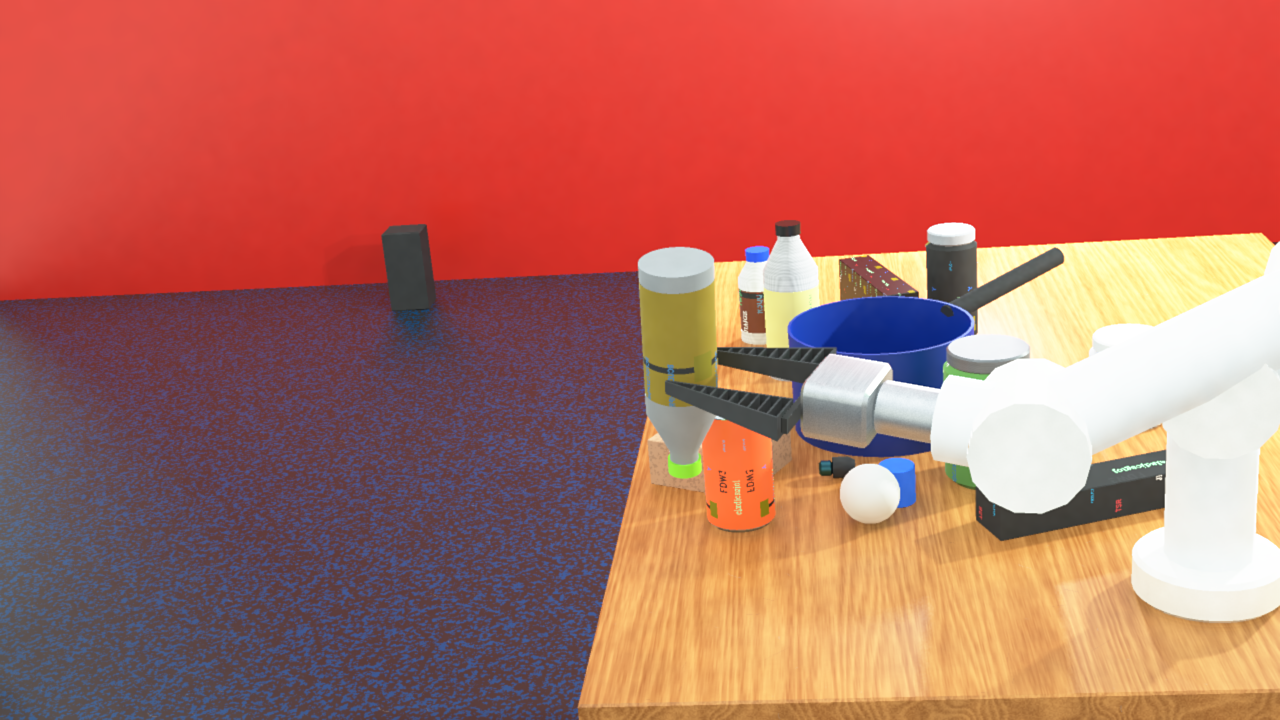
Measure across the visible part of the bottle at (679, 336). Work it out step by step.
Physical size: about 21.1 cm
Opposite edges: (675, 247), (686, 477)
Size in the image = sqrt((686 - 675)^2 + (477 - 247)^2) = 230 px
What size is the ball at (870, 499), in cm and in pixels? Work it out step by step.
Physical size: about 5.5 cm
Opposite edges: (870, 464), (870, 523)
Size in the image = 523 - 464 = 59 px
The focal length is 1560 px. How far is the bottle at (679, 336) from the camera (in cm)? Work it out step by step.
Depth = focal length * physical size / size in the image = 1560 * 21.1 / 230 = 143.1 cm
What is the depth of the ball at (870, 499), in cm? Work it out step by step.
Depth = focal length * physical size / size in the image = 1560 * 5.5 / 59 = 145.4 cm
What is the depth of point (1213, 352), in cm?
118.6
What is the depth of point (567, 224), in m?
4.599
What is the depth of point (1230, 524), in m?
1.258
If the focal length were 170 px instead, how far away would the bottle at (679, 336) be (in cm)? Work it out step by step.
Depth = focal length * physical size / size in the image = 170 * 21.1 / 230 = 15.6 cm
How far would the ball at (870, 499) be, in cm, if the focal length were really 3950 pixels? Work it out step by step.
Depth = focal length * physical size / size in the image = 3950 * 5.5 / 59 = 368.2 cm
